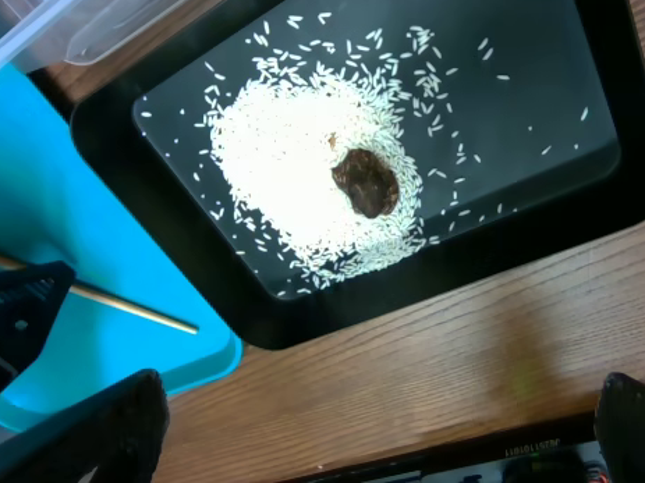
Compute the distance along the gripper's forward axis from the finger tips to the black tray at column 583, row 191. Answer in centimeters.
About 17.6cm along the axis.

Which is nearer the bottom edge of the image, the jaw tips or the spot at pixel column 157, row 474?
The spot at pixel column 157, row 474 is nearer the bottom of the image than the jaw tips.

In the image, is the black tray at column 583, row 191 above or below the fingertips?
In the image, the black tray at column 583, row 191 is above the fingertips.

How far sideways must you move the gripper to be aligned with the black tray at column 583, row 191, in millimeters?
Estimate: 117mm right.

